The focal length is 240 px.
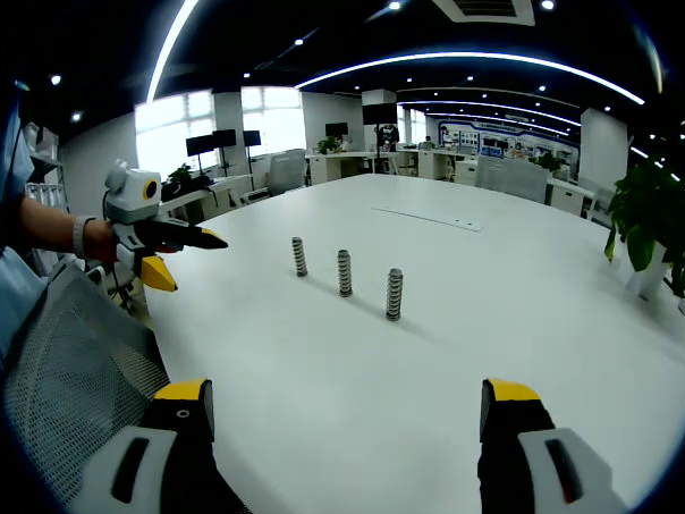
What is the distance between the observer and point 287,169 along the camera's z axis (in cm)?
246.0

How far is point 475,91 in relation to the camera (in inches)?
172.88

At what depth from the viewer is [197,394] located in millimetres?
73

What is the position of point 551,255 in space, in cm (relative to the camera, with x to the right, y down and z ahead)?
(42.9, -1.0, 35.0)

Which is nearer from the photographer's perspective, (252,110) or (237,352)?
(237,352)

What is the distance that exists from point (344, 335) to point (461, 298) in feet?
0.51

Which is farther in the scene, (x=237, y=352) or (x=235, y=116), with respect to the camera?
(x=235, y=116)

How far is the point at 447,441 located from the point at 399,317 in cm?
14.9

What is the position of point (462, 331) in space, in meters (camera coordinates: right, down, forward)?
(0.128, 0.079, 0.224)

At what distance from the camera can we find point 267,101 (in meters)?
4.36

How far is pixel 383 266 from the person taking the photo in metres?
0.36

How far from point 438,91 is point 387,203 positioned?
683.6 centimetres

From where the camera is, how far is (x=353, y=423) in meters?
0.15

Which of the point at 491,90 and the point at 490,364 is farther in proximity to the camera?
the point at 491,90

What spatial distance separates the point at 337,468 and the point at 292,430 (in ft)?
0.15

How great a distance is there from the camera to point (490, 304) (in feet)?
0.84

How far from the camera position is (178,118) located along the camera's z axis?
3.17 m

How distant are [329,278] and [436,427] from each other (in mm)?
243

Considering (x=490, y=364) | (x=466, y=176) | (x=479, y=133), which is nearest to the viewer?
(x=490, y=364)

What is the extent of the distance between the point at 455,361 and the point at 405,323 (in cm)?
7.1

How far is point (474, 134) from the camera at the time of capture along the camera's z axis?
5.79 m

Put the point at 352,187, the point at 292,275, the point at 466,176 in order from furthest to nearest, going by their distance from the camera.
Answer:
the point at 466,176 → the point at 352,187 → the point at 292,275

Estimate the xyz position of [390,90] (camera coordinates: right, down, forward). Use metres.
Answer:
(1.260, -4.541, 5.212)
